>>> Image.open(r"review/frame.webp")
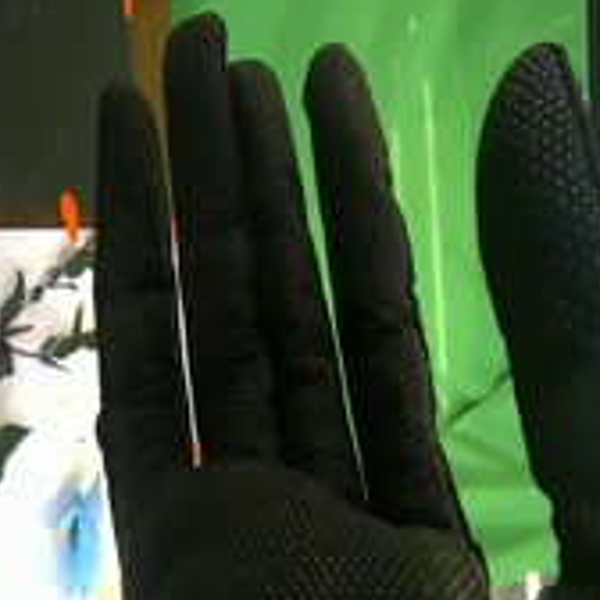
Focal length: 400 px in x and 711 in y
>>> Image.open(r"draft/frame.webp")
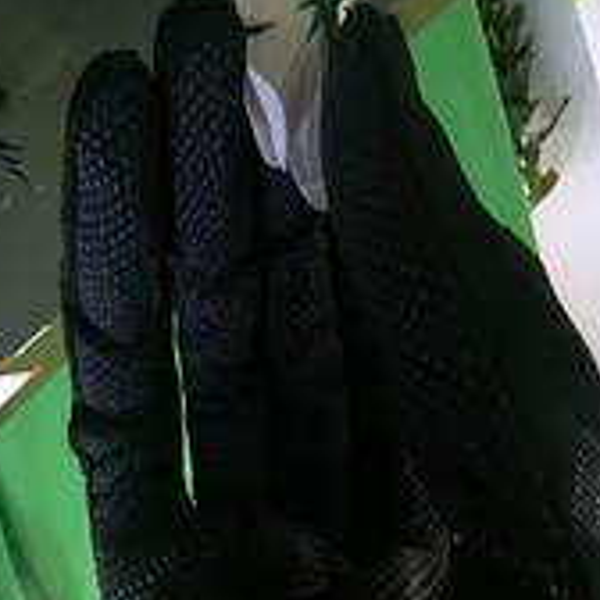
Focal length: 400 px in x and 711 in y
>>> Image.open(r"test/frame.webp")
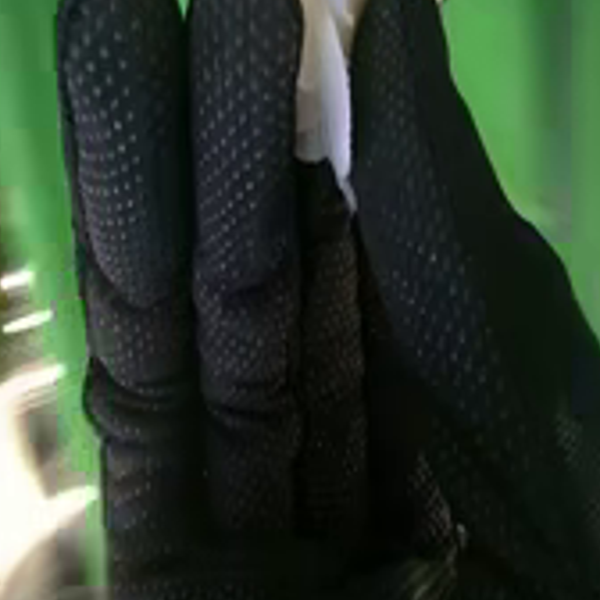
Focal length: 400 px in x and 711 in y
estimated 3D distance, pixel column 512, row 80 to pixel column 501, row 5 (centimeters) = 12.5
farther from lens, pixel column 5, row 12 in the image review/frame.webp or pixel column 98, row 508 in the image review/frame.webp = pixel column 98, row 508 in the image review/frame.webp
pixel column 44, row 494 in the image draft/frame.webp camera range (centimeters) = 117.1
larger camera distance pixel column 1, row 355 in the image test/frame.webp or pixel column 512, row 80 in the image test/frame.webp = pixel column 1, row 355 in the image test/frame.webp
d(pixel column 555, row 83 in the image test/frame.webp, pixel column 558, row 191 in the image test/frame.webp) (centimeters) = 17.9
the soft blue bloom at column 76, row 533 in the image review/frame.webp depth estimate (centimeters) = 27.0
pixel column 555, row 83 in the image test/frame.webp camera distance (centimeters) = 115.9
